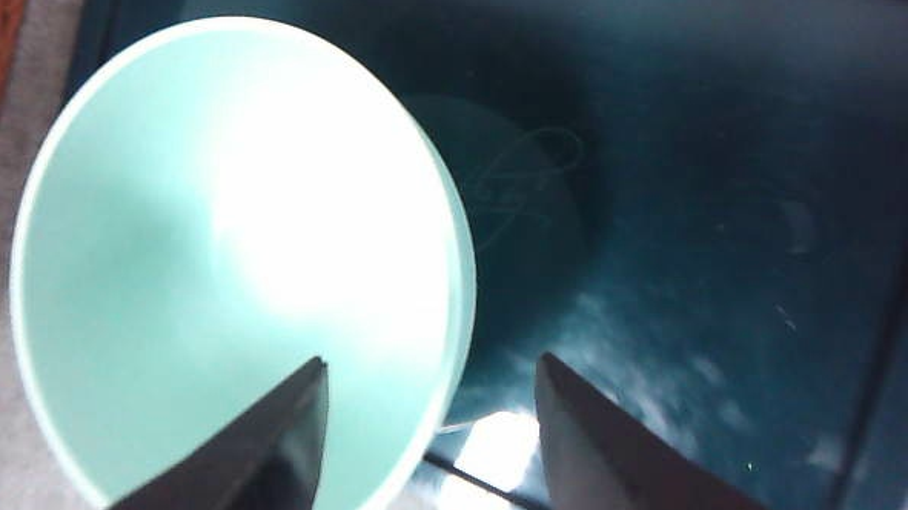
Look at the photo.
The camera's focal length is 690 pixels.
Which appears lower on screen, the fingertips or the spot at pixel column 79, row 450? the spot at pixel column 79, row 450
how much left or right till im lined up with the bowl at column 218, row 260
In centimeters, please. 6.3 to the left
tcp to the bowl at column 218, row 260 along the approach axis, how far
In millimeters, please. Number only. 84
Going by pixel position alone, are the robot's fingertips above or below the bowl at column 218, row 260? below
